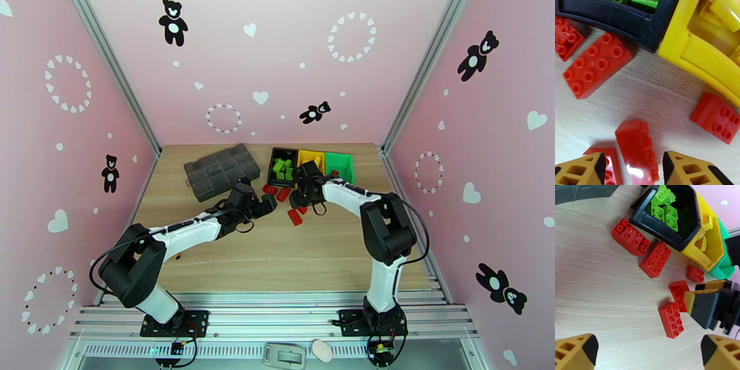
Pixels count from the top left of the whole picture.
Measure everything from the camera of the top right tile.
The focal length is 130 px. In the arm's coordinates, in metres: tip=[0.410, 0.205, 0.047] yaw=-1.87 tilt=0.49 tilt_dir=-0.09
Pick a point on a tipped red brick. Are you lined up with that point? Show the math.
Tipped red brick: at (634, 145)
Where the gripper would land: (636, 153)
Offset right in the picture ~ -0.001 m
Offset up in the picture ~ 0.007 m
Picture right, in the arm's axes = (cos(yaw), sin(yaw)) = (cos(-1.87), sin(-1.87)) = (-0.295, -0.956)
Picture up, in the arm's axes = (-sin(yaw), cos(yaw)) = (0.956, -0.295)
Move = offset right * picture right + offset up * picture up = -0.001 * (-0.295, -0.956) + 0.007 * (0.956, -0.295) = (0.007, -0.001) m
Goal = tip + move = (0.410, 0.205) + (0.007, -0.001) = (0.417, 0.204) m
Distance to move = sqrt(0.007**2 + (-0.001)**2) = 0.007 m
Lined up (within 0.02 m)? 0.007 < 0.02, so yes
